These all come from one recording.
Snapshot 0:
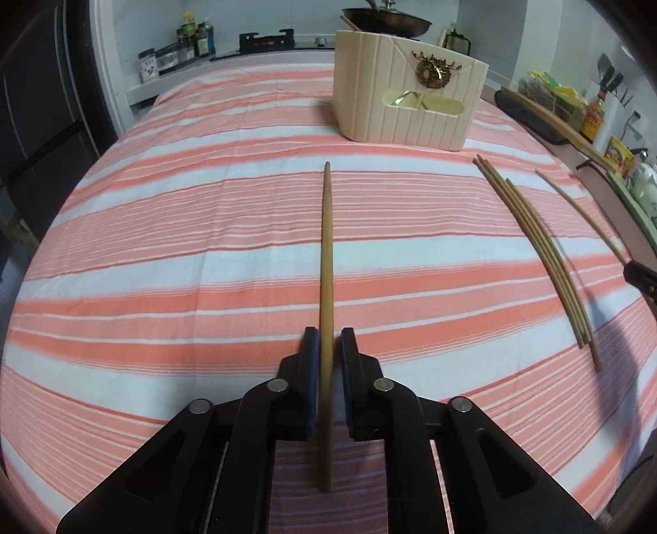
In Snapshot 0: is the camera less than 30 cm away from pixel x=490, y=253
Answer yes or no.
Yes.
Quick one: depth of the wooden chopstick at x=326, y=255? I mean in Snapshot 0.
15.6 cm.
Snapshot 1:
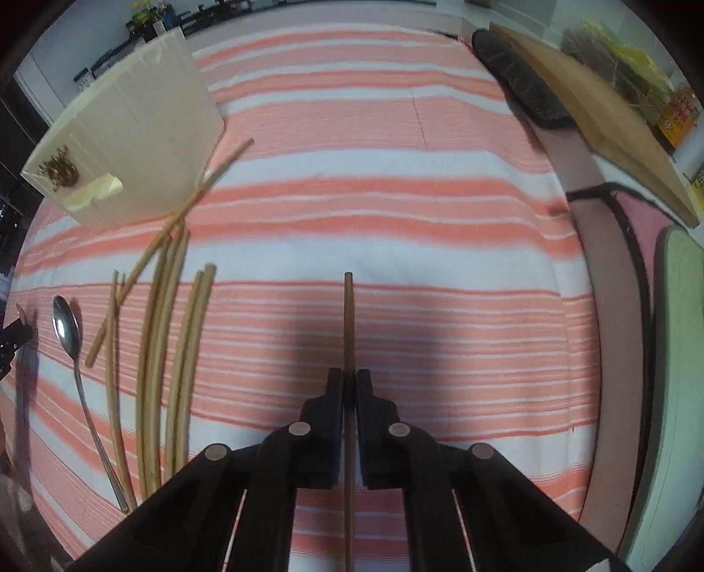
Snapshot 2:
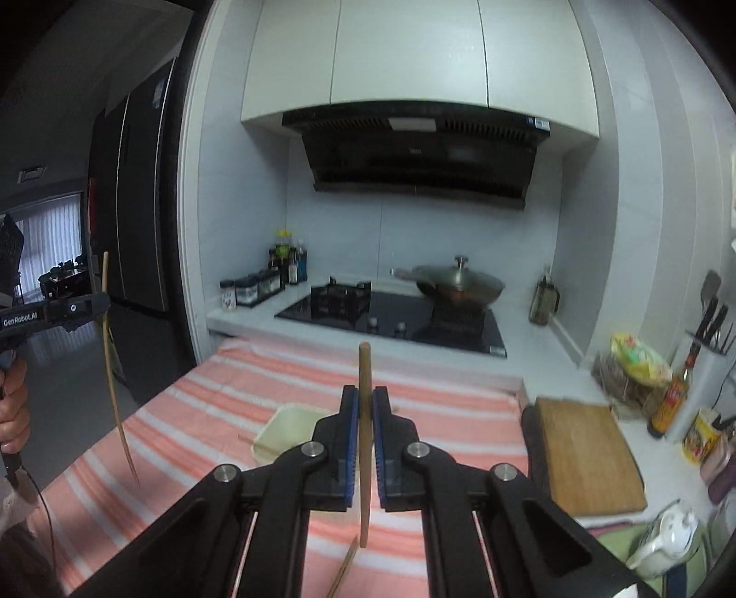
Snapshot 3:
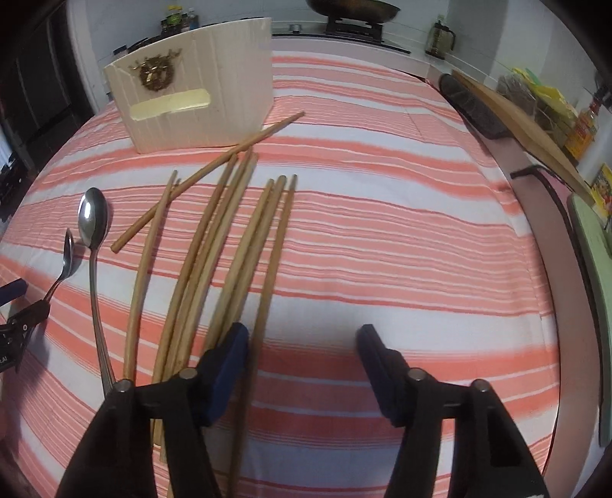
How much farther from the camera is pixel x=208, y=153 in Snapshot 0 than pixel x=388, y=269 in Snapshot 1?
8.6 cm.
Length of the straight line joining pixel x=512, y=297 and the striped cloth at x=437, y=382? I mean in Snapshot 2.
68.3 cm.
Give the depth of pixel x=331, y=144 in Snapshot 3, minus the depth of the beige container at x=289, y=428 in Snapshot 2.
-23.4 cm.
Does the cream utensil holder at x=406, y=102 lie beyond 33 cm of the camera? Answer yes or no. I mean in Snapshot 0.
No.
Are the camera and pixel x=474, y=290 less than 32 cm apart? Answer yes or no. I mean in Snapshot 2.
No.
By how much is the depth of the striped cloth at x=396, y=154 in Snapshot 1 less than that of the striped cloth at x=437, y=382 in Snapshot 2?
53.1 cm.
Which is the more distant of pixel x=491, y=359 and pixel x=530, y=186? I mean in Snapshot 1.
Pixel x=530, y=186.
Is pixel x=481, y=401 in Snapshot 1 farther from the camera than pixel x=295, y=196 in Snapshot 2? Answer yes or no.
No.
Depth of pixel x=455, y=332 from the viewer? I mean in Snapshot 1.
13.1 cm.
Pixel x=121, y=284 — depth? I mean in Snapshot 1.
15.7 cm.
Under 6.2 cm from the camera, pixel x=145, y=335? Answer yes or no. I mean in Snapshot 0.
No.
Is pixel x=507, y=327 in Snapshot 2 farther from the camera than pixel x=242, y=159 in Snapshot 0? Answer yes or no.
Yes.
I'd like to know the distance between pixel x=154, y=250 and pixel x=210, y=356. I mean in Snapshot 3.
10.1 cm.
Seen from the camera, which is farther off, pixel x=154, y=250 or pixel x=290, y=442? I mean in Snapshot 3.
Pixel x=154, y=250.
